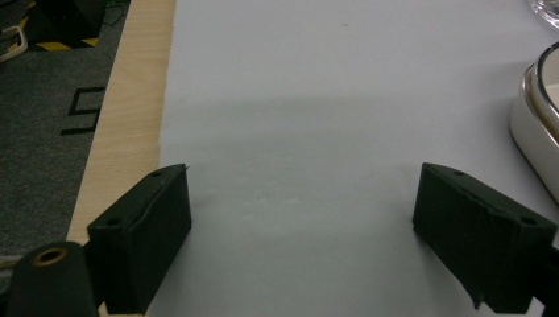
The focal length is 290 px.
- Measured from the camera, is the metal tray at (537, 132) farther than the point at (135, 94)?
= no
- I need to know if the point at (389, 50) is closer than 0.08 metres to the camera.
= no
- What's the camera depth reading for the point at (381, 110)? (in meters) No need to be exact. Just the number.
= 0.13
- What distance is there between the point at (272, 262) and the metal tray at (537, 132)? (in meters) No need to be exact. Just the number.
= 0.10
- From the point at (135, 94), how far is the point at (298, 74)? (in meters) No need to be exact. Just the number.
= 0.09
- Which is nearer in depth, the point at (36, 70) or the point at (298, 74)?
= point at (298, 74)
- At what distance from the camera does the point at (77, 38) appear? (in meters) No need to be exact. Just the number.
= 1.13
